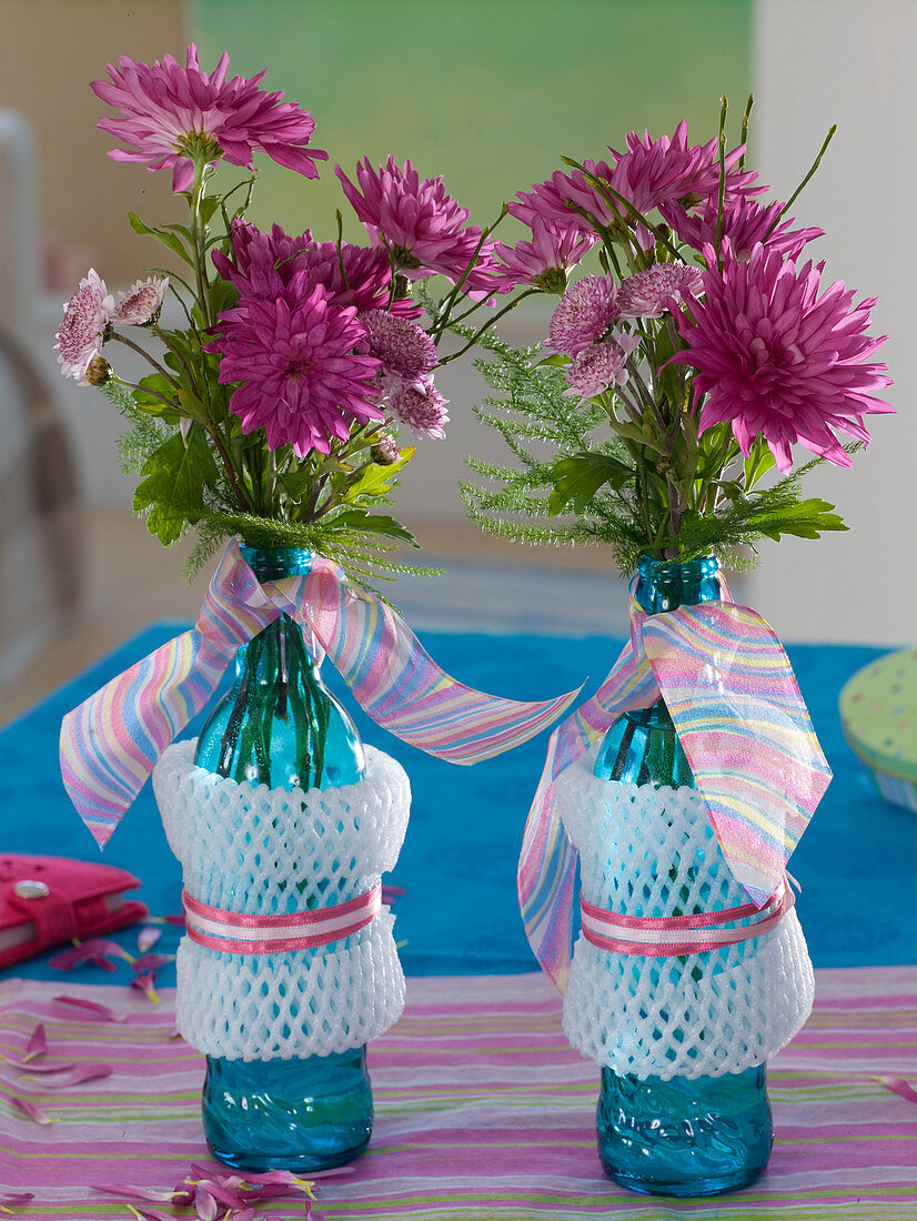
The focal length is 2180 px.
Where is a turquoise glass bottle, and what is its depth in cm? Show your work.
Pixel: (673, 1109)
Opposite edges: (653, 562), (687, 1192)
Span in pixels = sqrt((687 - 653)^2 + (1192 - 562)^2) = 631 px
Real span: about 21.4 cm
Depth = focal length * real span / span in pixels = 2180 * 21.4 / 631 = 73.9 cm
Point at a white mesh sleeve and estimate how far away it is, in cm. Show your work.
Pixel: (671, 989)
Opposite edges: (590, 753), (726, 1072)
Span in pixels = sqrt((726 - 590)^2 + (1072 - 753)^2) = 347 px
Real span: about 11.6 cm
Depth = focal length * real span / span in pixels = 2180 * 11.6 / 347 = 72.9 cm
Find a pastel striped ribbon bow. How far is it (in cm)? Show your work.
Pixel: (214, 644)
Opposite edges: (68, 713), (573, 692)
Span in pixels = sqrt((573 - 68)^2 + (713 - 692)^2) = 505 px
Real span: about 18.0 cm
Depth = focal length * real span / span in pixels = 2180 * 18.0 / 505 = 77.7 cm
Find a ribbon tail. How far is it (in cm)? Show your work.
Pixel: (741, 734)
Opposite edges: (701, 605), (774, 890)
Span in pixels = sqrt((774 - 701)^2 + (890 - 605)^2) = 294 px
Real span: about 9.8 cm
Depth = focal length * real span / span in pixels = 2180 * 9.8 / 294 = 72.7 cm
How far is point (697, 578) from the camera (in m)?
0.736
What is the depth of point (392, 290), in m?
0.734
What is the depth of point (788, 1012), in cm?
73.4
